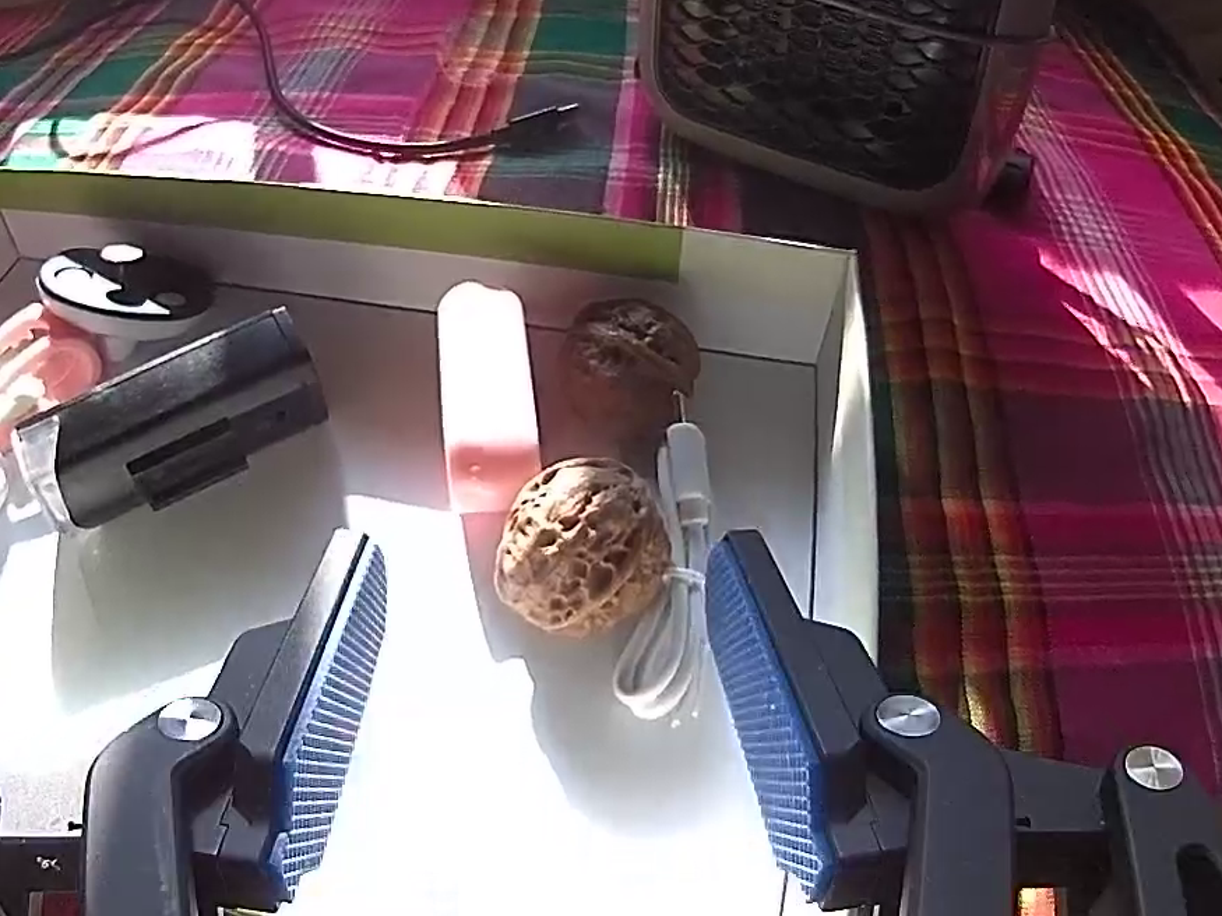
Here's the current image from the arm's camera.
1. Can you estimate how wide the walnut at pixel (587,543) actually is? Reply in plain English.
Looks like 2.9 cm.
2. Can you tell how far the box at pixel (532,839) is from the camera? Reply in plain English.
Around 12.5 cm.
